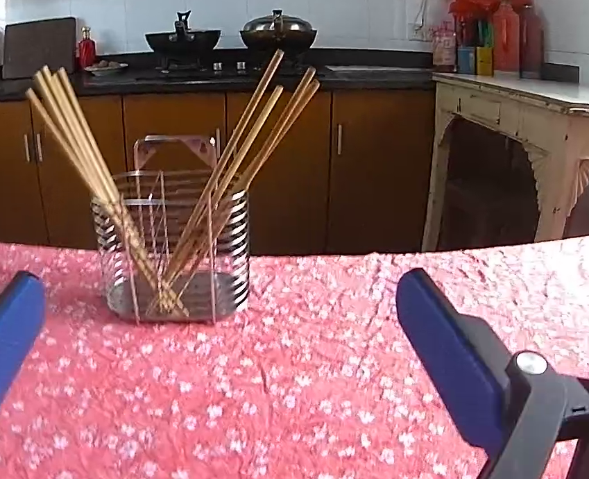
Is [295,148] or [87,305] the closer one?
[87,305]

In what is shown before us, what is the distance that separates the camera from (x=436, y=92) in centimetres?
146.7

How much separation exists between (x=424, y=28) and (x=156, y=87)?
1.38 metres

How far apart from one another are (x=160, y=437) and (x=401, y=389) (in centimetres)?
19.2

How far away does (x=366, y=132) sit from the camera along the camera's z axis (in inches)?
59.77

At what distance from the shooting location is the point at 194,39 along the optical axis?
1444 millimetres

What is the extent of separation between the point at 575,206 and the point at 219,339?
922mm

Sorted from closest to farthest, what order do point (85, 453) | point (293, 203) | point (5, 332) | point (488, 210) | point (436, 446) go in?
point (5, 332)
point (85, 453)
point (436, 446)
point (488, 210)
point (293, 203)

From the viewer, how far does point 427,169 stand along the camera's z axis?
1610 millimetres

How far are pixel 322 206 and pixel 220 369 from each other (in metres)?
1.31

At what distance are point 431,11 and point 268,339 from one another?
2043 mm

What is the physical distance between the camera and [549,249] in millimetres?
568

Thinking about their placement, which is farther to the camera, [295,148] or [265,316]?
[295,148]

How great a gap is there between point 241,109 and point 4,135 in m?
0.95

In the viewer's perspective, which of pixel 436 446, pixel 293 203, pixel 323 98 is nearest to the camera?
pixel 436 446

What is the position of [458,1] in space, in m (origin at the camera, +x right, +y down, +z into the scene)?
(0.874, -1.119, 1.774)

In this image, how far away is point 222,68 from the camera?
61.57 inches

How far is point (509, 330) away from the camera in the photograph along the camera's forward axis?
40.6 cm

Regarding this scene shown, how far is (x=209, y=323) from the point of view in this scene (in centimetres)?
41.2

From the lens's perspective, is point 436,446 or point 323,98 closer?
point 436,446

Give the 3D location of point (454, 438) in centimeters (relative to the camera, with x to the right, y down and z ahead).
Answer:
(12.6, 15.5, 28.6)

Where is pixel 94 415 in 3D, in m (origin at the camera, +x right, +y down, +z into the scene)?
(-0.145, 0.143, 0.285)

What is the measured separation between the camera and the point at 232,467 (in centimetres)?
26.2
